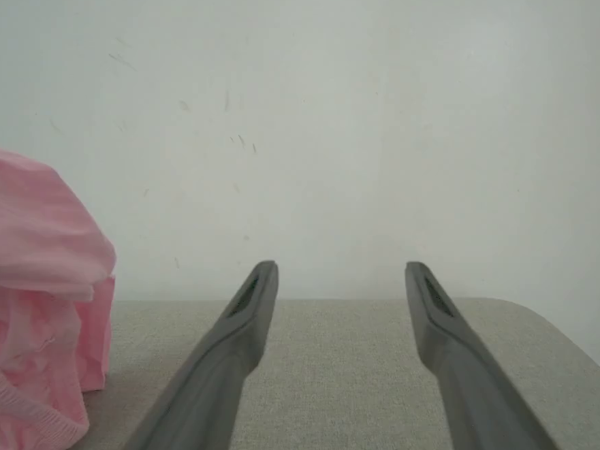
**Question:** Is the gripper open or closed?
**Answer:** The gripper is open.

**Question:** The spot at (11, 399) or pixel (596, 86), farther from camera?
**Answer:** pixel (596, 86)

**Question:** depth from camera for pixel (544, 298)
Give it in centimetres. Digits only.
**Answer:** 59.7

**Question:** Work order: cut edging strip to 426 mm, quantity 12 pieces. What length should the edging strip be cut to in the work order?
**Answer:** 426 mm

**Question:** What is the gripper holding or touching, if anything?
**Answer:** Nothing

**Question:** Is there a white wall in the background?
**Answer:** Yes, there is a white wall in the background.

